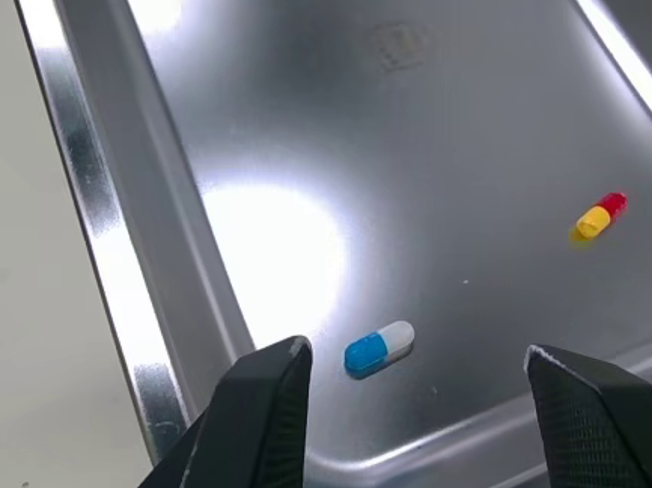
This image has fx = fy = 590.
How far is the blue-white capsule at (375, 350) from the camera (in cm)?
18.1
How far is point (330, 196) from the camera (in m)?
0.19
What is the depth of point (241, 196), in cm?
18.3
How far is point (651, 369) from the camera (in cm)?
17.7
